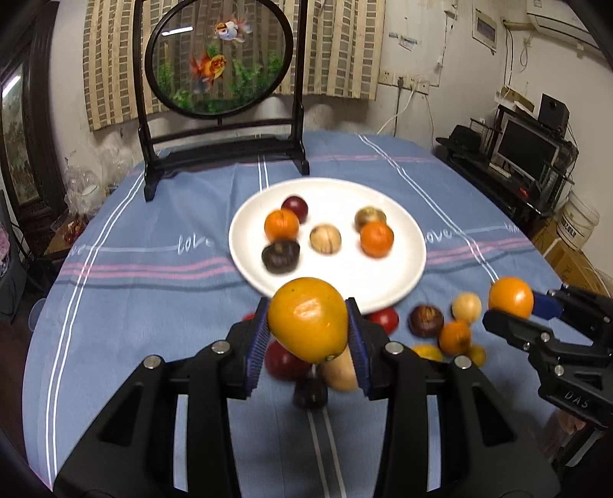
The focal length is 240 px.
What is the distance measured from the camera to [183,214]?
0.349m

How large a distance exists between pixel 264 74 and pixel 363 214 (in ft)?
1.150

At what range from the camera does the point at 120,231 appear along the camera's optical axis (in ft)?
1.014

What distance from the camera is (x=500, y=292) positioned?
11.5 cm

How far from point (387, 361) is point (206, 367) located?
0.061 m

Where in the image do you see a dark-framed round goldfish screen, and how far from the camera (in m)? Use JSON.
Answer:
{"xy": [219, 58], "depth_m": 0.331}

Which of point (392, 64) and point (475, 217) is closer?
point (475, 217)

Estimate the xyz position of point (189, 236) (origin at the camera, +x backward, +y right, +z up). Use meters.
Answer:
(-0.304, -0.165, 0.009)

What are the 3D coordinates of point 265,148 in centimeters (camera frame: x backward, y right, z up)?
(-49.0, -9.1, 21.0)

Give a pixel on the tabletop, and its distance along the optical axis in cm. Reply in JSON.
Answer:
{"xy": [153, 276], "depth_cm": 25.5}

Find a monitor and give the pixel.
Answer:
[527,149]

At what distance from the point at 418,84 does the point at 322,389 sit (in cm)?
144.0

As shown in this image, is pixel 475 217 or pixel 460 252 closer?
pixel 460 252

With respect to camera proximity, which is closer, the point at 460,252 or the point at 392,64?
the point at 460,252

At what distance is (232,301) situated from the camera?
245mm

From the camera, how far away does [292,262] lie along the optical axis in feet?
0.875

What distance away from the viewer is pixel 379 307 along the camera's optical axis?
0.213m

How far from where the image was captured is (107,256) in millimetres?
264

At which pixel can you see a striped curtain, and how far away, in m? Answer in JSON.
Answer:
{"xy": [345, 50], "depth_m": 0.736}

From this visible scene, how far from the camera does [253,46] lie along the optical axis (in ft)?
1.096

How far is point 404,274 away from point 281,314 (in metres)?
0.213
